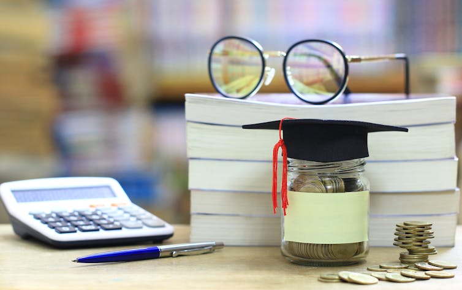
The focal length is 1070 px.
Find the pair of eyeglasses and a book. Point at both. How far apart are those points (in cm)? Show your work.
Pair of eyeglasses: pixel (298, 67), depth ~ 99.0 cm
Book: pixel (387, 167), depth ~ 98.1 cm
Gap in the image plane ~ 12.3 cm
Depth gap = 99.0 - 98.1 = 0.9 cm
Distance = sqrt(gap in the image plane**2 + depth gap**2) = sqrt(12.3**2 + 0.9**2) = 12.3 cm
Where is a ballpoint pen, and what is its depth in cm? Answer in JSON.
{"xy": [151, 252], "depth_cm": 91.4}
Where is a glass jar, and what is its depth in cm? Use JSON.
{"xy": [325, 213], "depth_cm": 88.1}
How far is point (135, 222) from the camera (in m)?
1.007
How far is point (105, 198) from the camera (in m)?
1.074
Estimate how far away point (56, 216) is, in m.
1.011
